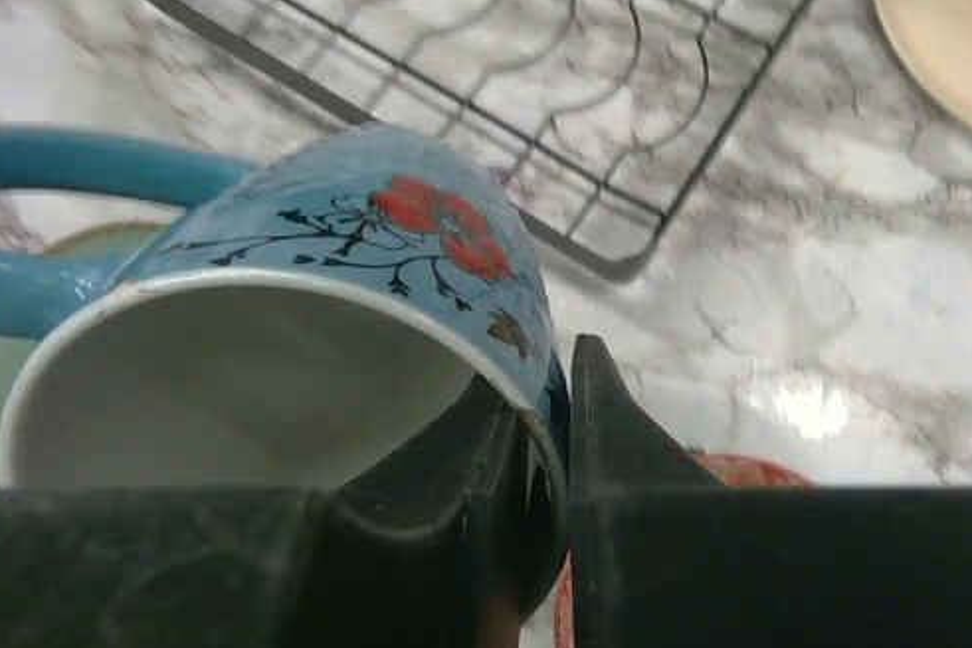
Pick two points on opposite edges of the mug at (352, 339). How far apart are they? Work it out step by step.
Actual span ≈ 7.2 cm
Endpoints: (40, 339), (553, 339)
Span in pixels = 553 - 40 = 513 px
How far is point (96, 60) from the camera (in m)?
0.39
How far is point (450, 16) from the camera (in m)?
0.38
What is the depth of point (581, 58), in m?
0.37
